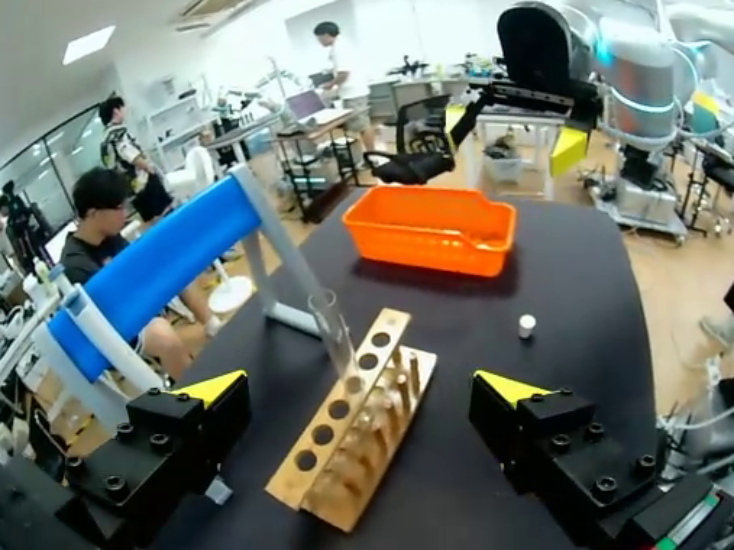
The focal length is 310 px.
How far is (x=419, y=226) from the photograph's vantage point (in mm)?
630

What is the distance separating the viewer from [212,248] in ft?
0.959

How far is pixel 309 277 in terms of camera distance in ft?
1.288

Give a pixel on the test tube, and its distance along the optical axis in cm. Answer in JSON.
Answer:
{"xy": [332, 333], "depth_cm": 22.9}

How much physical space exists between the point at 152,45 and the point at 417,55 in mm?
4251

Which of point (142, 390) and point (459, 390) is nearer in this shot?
point (142, 390)

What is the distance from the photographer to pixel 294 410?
0.369m

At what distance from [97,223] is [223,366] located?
88.9 cm

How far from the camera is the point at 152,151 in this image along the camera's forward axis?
340.3cm

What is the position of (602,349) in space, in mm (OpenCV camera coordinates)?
(329, 107, 327)

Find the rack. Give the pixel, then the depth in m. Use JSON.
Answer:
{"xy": [351, 423], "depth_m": 0.262}

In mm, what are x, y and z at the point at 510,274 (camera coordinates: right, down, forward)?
(242, 0, 481)

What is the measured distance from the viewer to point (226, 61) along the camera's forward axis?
3945 mm

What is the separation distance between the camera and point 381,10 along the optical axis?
3726mm

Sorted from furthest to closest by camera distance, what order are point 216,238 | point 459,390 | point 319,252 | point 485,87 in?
point 319,252 > point 459,390 > point 216,238 > point 485,87

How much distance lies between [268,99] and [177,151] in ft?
7.485

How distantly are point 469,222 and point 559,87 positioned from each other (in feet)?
1.249

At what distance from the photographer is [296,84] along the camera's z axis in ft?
9.491

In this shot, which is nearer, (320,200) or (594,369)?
(594,369)
